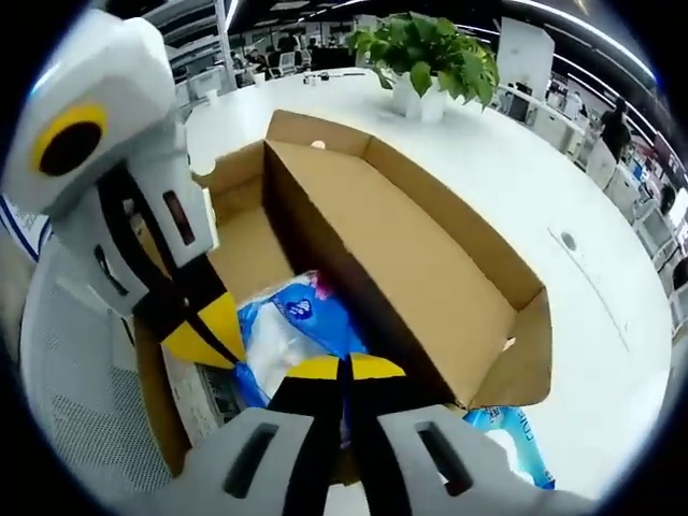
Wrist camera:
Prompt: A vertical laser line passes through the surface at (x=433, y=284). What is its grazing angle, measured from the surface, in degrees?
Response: 59

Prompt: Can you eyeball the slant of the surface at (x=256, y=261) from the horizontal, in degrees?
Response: 1

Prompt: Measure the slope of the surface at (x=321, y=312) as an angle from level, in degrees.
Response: 13

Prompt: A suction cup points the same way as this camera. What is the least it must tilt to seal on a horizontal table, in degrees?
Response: 36

